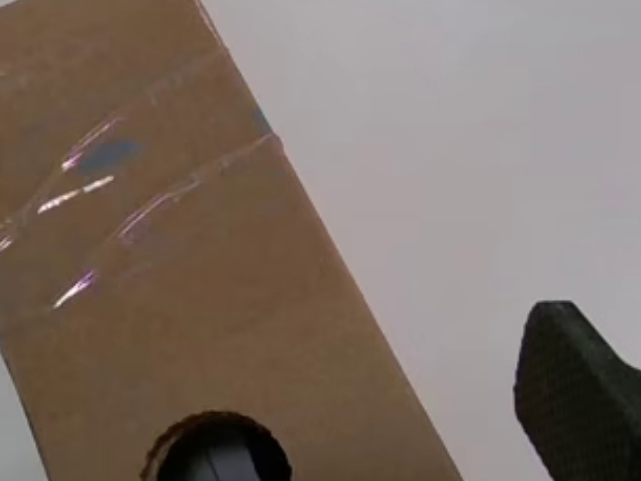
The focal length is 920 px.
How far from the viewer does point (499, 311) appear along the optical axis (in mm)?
413

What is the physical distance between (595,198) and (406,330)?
4.30 inches

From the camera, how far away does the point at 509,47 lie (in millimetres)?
469

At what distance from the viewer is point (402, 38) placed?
1.532ft

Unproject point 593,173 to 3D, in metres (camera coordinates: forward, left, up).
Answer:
(0.445, -0.122, 0.030)

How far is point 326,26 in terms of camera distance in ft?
1.531

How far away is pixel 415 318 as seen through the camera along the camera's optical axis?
0.407m

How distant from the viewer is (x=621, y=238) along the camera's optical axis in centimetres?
43.2

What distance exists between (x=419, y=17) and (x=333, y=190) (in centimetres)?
10.6

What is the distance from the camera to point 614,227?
434 mm

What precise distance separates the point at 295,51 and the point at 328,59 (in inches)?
0.67

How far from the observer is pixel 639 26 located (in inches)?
18.99

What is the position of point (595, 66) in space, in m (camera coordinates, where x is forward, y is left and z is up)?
(0.469, -0.129, 0.083)

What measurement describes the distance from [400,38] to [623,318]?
0.168 m

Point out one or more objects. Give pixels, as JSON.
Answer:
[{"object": "box", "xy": [204, 383]}]
